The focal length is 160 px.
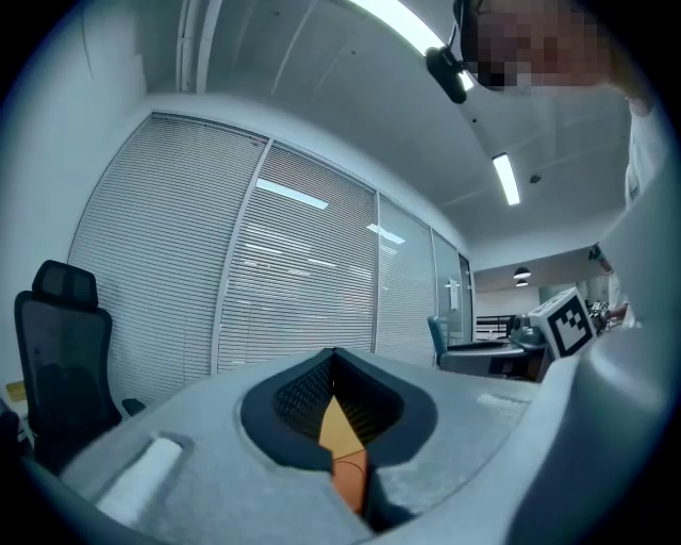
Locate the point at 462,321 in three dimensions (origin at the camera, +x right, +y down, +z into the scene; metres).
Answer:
(2.221, 0.932, 2.367)

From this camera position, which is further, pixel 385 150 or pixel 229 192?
pixel 385 150

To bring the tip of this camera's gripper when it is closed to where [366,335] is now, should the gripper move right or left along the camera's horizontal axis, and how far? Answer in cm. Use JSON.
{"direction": "right", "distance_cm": 22.0}

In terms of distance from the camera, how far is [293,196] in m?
1.059

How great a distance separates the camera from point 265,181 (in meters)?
0.963

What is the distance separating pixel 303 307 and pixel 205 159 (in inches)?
46.97

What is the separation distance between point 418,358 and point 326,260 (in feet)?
4.848

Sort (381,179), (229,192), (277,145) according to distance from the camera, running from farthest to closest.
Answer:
(381,179) → (277,145) → (229,192)

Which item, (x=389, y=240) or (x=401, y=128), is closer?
(x=389, y=240)

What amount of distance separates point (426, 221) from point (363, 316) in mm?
1693

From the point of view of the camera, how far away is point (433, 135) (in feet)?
5.573

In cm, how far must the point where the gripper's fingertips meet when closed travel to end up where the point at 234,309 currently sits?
87.4

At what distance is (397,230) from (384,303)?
820 mm

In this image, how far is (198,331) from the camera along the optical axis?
65.0cm

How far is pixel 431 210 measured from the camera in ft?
7.535

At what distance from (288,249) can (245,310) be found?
44.3 cm

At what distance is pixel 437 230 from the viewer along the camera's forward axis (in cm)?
224.3

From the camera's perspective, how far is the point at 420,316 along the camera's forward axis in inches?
64.23

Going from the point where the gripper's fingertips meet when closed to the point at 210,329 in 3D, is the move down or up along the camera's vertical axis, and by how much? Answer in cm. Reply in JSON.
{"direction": "down", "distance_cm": 26.0}

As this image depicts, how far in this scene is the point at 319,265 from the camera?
1.082 meters

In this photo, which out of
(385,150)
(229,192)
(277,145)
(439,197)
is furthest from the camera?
(439,197)

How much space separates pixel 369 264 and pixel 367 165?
1.158 meters

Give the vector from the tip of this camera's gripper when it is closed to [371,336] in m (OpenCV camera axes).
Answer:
(0.269, 0.489, 1.113)

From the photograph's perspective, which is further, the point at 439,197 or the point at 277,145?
the point at 439,197

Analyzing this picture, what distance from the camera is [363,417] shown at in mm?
68

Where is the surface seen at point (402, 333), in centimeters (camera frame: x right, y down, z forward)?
(62.8, 61.7, 142.4)

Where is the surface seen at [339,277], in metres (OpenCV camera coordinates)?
(0.018, 0.054, 1.153)
